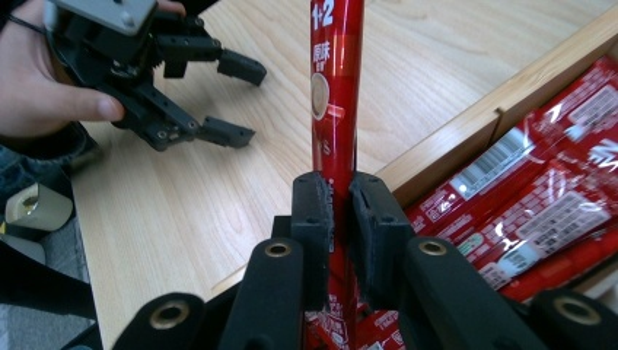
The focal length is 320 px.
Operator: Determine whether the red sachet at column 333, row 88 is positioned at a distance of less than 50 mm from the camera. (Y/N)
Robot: N
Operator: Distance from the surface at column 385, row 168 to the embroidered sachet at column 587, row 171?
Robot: I can't see the embroidered sachet here.
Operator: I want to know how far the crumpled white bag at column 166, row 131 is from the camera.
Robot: There isn't a crumpled white bag in this view.
